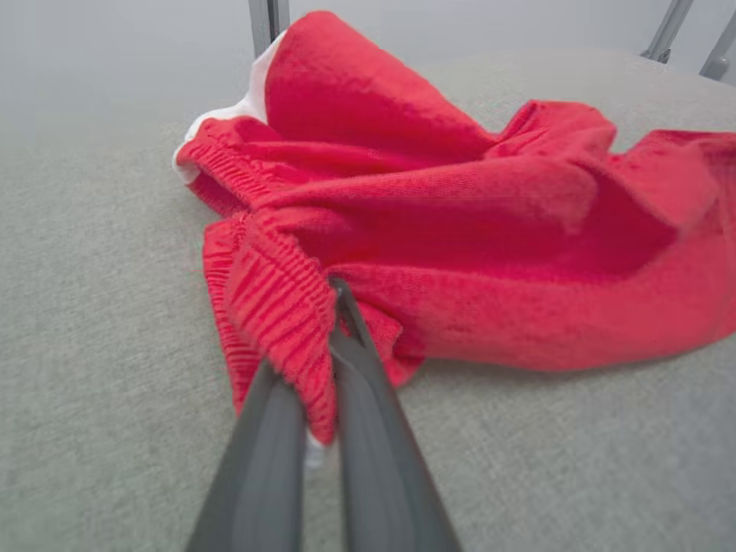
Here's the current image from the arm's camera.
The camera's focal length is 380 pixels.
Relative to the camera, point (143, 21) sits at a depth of 47.0 cm.
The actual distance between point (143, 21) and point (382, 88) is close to 50.5 cm.
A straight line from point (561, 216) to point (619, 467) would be 9.2 cm long.
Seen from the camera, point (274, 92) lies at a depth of 18.8 cm.
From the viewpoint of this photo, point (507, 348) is 14.2 cm away.
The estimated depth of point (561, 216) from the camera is 14.4 cm.
